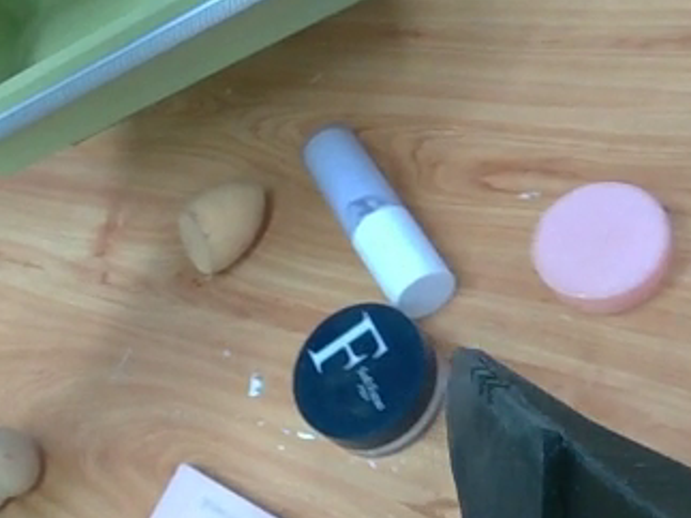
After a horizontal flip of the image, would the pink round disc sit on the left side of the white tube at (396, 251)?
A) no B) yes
B
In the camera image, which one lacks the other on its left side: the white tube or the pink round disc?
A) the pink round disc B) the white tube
B
